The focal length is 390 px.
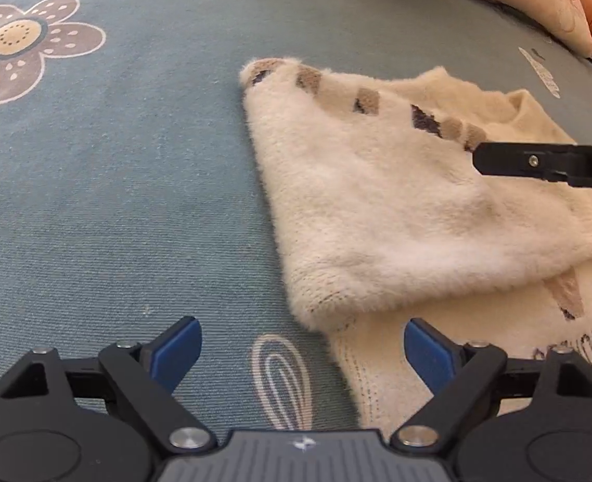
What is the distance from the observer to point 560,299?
0.260 meters

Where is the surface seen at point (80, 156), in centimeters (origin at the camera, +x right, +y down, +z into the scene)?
(-13.0, -5.0, 20.5)

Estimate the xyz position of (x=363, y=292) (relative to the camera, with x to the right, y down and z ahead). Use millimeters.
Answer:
(32, 24, 180)

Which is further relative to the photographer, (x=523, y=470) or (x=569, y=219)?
(x=569, y=219)

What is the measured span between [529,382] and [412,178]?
0.621 ft

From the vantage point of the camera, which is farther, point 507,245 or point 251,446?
point 507,245

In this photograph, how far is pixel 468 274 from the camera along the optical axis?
215mm

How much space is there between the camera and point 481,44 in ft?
1.637

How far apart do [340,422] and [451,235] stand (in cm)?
13.8

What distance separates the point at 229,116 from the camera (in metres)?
0.254

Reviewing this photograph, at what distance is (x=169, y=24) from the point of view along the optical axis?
294mm

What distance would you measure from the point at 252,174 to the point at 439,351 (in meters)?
0.161

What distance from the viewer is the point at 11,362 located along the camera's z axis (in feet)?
0.461

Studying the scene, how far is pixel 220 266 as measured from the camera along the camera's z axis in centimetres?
19.9

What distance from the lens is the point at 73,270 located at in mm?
173

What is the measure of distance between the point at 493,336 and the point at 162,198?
218 millimetres

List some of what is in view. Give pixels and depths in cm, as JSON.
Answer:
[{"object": "sweater", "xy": [412, 214], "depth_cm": 23.5}, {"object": "bed", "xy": [74, 193], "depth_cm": 19.3}]

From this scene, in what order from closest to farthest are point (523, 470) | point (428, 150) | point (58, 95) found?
point (523, 470)
point (58, 95)
point (428, 150)
